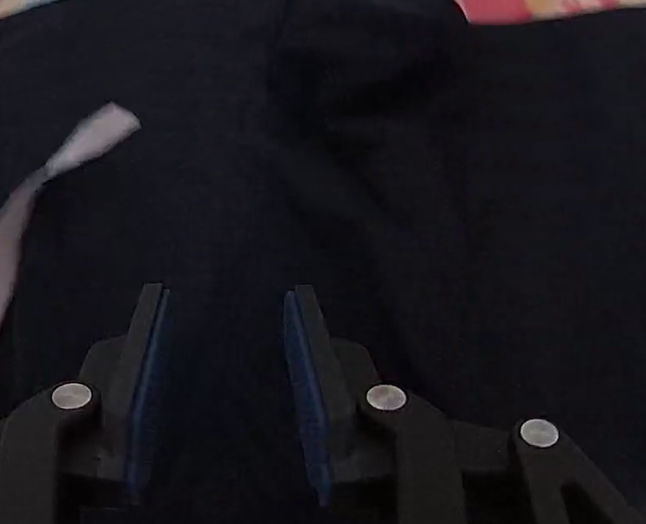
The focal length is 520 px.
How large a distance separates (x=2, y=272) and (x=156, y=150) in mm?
77

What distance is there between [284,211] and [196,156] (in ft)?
0.14

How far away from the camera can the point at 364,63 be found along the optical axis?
0.616 feet

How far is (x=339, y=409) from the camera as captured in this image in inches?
3.34

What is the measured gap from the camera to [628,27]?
17.5 centimetres

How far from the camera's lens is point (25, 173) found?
184 mm

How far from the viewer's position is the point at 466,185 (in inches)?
6.55

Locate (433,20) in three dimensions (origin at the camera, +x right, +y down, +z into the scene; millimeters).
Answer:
(48, -94, 189)

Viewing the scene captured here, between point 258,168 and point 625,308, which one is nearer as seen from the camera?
point 625,308

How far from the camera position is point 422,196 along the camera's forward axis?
0.545ft

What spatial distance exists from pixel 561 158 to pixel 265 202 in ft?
0.34

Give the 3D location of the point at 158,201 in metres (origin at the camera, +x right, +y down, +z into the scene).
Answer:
(-0.058, -0.021, 0.174)

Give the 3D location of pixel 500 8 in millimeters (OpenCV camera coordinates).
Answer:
(91, -115, 216)

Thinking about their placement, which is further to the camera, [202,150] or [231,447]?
[202,150]

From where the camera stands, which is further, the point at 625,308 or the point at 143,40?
the point at 143,40

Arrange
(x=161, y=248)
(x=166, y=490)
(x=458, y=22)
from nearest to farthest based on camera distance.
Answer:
(x=166, y=490) < (x=161, y=248) < (x=458, y=22)

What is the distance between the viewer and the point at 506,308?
0.15 meters

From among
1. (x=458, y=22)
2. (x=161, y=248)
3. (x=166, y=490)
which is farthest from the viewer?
(x=458, y=22)

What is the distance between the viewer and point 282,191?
0.563 ft

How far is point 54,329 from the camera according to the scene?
0.518 ft

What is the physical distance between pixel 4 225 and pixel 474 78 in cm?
19.1

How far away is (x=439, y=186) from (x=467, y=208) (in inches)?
0.48

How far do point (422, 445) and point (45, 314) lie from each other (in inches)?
5.47
